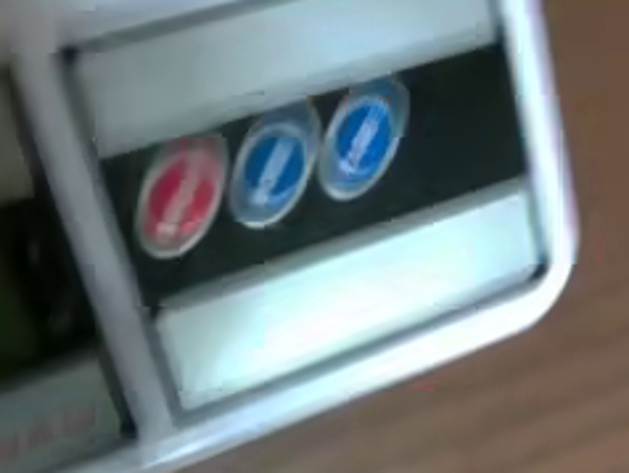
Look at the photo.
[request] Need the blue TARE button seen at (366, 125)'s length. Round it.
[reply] 0.02 metres
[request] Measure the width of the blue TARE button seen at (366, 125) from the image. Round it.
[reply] 0.01 metres
